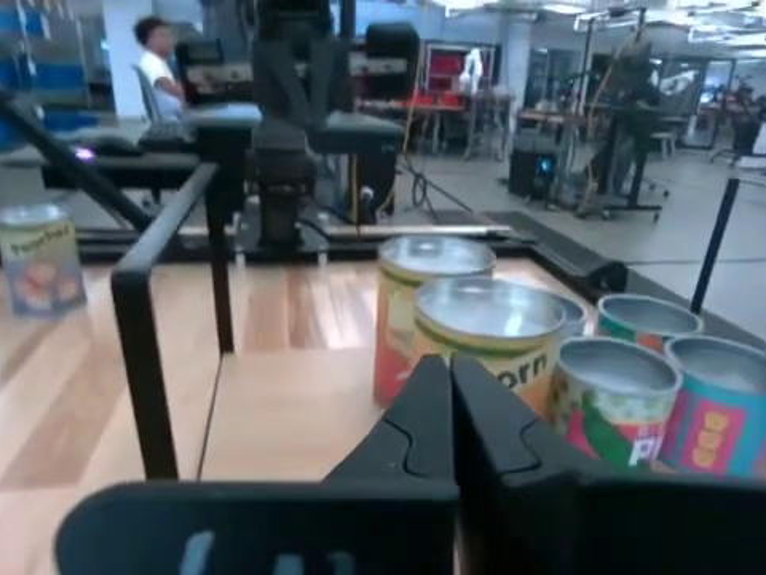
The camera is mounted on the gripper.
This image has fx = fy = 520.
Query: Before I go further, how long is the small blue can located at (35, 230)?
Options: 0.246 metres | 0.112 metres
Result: 0.112 metres
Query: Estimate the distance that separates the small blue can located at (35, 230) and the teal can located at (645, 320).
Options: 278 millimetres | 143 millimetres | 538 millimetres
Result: 538 millimetres
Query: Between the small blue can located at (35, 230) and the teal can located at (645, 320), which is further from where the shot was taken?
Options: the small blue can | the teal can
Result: the small blue can
